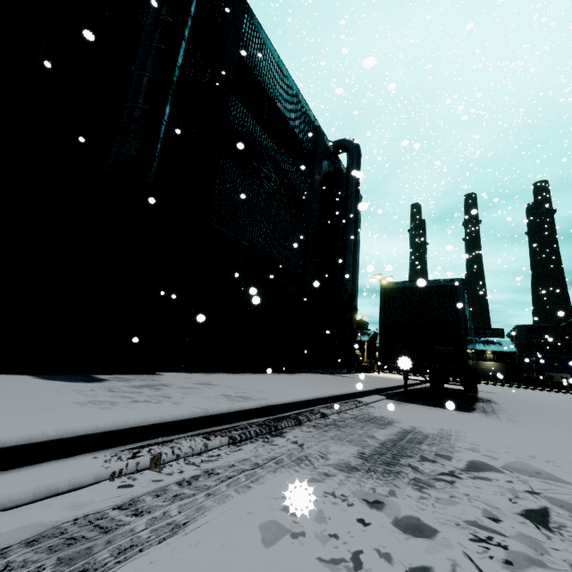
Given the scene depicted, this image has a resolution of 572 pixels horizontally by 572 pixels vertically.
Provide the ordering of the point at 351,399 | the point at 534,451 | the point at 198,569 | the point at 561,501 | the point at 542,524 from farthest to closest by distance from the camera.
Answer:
the point at 351,399 > the point at 534,451 > the point at 561,501 > the point at 542,524 > the point at 198,569

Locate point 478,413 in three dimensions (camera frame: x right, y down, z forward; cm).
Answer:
(564, 373, 838)

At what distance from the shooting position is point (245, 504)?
2020 millimetres

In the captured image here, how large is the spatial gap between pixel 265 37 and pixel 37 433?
1673cm

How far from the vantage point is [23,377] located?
4.74 metres

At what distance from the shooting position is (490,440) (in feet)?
16.0

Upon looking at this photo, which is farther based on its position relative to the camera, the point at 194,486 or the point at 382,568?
the point at 194,486

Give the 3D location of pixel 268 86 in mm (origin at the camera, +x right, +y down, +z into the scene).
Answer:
(-824, -9440, 13516)

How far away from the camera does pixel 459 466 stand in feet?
11.0

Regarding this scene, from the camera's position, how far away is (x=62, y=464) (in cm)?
216

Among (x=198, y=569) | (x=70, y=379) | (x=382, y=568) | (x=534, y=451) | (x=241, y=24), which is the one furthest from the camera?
(x=241, y=24)

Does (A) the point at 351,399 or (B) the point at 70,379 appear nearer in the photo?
(B) the point at 70,379

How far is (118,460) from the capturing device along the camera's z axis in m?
2.31

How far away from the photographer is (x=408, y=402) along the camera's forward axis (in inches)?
363

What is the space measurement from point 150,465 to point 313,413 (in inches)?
132

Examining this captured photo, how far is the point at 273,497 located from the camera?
7.06 ft

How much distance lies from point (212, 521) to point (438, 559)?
1336 millimetres

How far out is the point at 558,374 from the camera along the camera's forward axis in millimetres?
44938

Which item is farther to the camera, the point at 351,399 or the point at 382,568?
the point at 351,399

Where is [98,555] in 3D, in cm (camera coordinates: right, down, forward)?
(-91, 131, 139)

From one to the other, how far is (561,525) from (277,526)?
2182 millimetres

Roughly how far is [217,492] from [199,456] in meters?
0.79

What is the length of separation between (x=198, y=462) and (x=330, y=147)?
2055 centimetres
